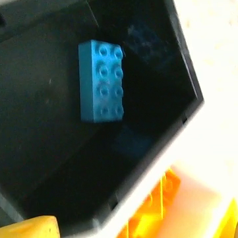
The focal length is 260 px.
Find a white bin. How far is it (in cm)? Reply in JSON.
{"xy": [202, 206], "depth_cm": 28.2}
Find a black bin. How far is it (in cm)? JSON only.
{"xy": [17, 127], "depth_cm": 18.6}
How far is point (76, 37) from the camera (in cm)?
21.5
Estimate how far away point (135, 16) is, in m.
0.20
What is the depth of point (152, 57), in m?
0.22
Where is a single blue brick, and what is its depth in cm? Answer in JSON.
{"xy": [101, 81], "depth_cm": 21.6}
